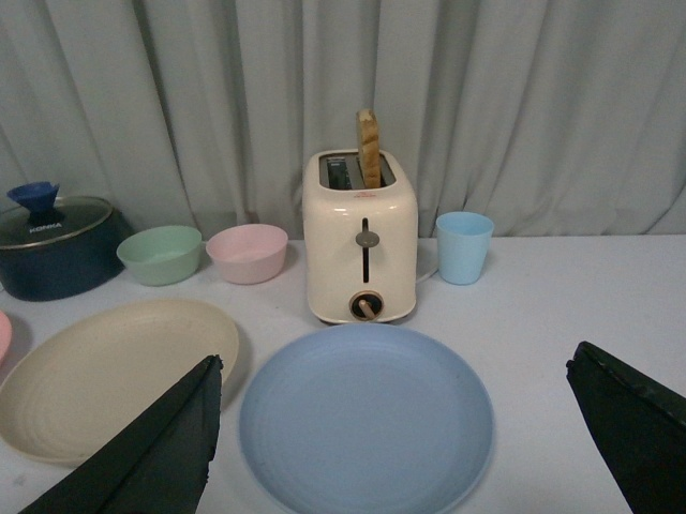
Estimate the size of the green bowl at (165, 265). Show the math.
Actual size ≈ 11.3 cm
Edge pixels: (117, 255), (199, 255)
Apparent size = 199 − 117 = 82 px
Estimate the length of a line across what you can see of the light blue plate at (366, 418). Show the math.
Actual size ≈ 22.2 cm
Edge pixels: (240, 419), (492, 419)
Apparent size = 492 − 240 = 252 px
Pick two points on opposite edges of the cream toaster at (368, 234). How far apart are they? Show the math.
Actual size ≈ 12.5 cm
Edge pixels: (305, 238), (417, 232)
Apparent size = √((417 − 305)² + (238 − 232)²) = 112 px
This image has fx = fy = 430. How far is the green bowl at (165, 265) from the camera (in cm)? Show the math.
Depth = focal length × actual size / apparent size = 430 × 11.3 / 82 = 59.3 cm
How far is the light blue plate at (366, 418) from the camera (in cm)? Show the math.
Depth = focal length × actual size / apparent size = 430 × 22.2 / 252 = 37.9 cm
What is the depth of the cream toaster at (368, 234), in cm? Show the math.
Depth = focal length × actual size / apparent size = 430 × 12.5 / 112 = 48.0 cm
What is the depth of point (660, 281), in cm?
59.1
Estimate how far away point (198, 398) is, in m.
0.088
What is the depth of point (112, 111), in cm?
58.5
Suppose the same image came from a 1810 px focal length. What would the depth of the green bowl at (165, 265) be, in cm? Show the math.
Depth = focal length × actual size / apparent size = 1810 × 11.3 / 82 = 249.4 cm
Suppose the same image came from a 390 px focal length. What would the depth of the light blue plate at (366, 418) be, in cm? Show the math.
Depth = focal length × actual size / apparent size = 390 × 22.2 / 252 = 34.4 cm
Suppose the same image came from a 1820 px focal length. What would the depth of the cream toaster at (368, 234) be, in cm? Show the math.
Depth = focal length × actual size / apparent size = 1820 × 12.5 / 112 = 203.1 cm
